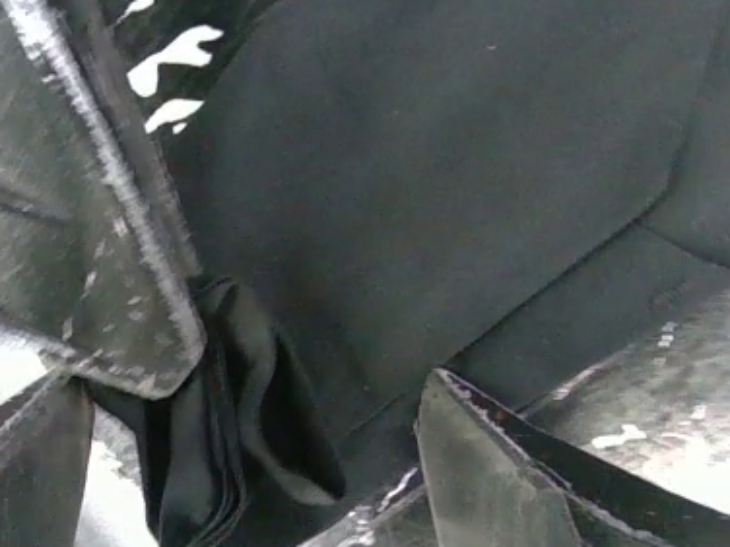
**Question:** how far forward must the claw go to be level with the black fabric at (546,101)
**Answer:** 3.6 cm.

